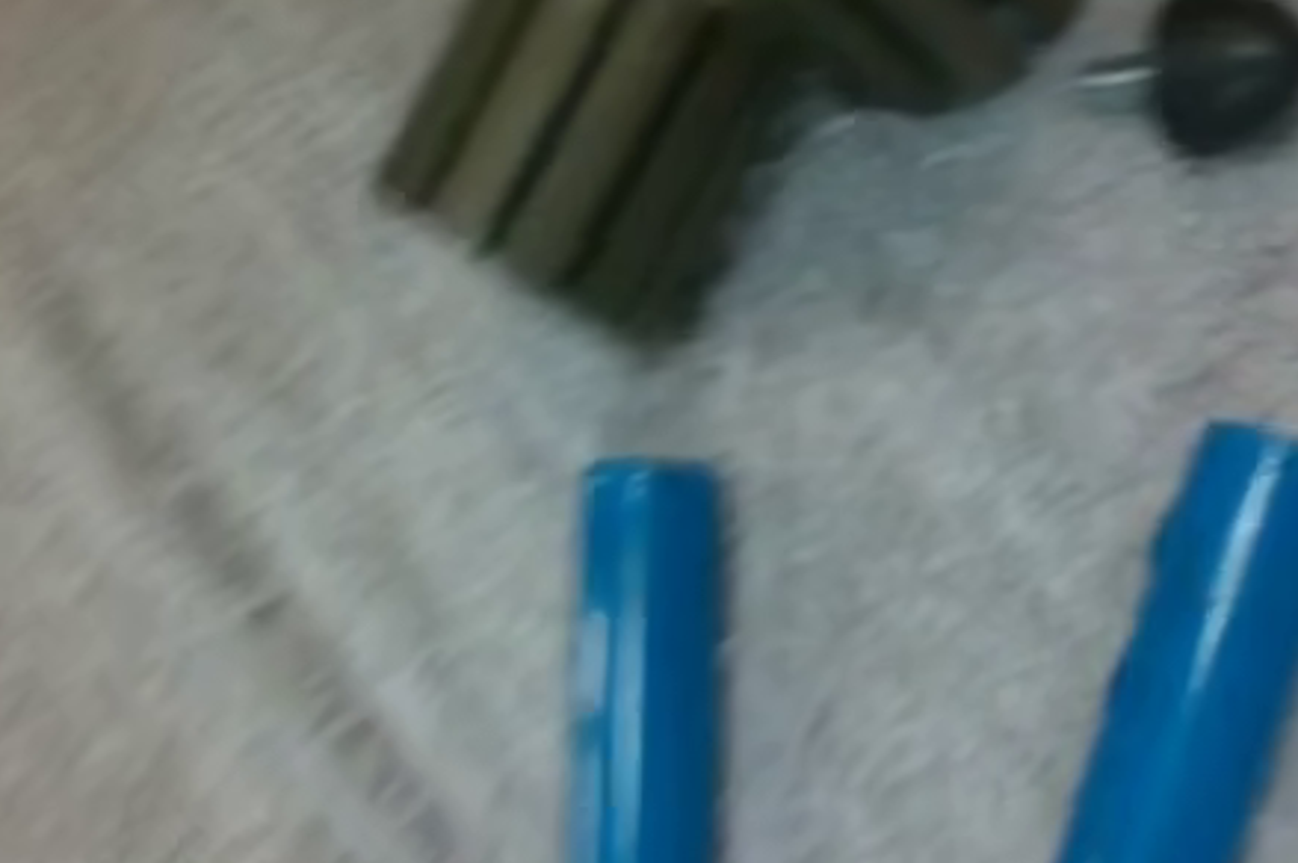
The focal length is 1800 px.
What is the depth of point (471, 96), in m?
0.215
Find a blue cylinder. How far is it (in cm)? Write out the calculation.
Location: (1246, 554)
Edges: (1103, 708), (1268, 763)
Span in pixels = sqrt((1268 - 1103)^2 + (763 - 708)^2) = 174 px
Actual span ≈ 1.8 cm
Distance from the camera = focal length * actual span / span in pixels = 1800 * 1.8 / 174 = 18.6 cm
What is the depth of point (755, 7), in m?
0.202
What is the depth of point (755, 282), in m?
0.235
